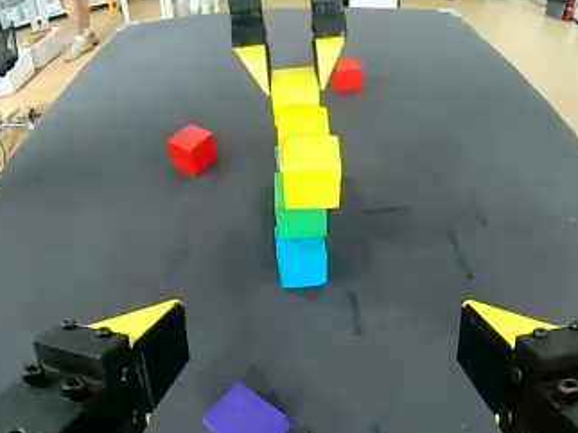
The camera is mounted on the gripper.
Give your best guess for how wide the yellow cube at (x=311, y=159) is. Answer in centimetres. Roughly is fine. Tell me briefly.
Somewhere near 3 centimeters.
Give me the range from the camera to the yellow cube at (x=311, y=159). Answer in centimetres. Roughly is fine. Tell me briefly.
Maybe 20 centimeters.
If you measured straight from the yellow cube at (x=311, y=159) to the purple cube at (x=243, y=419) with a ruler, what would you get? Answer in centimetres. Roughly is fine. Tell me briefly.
Best guess: 14 centimeters.
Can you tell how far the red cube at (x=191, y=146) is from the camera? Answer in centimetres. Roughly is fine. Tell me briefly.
It's about 30 centimeters away.
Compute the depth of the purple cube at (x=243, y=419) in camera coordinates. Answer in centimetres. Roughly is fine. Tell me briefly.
It's 15 centimeters away.
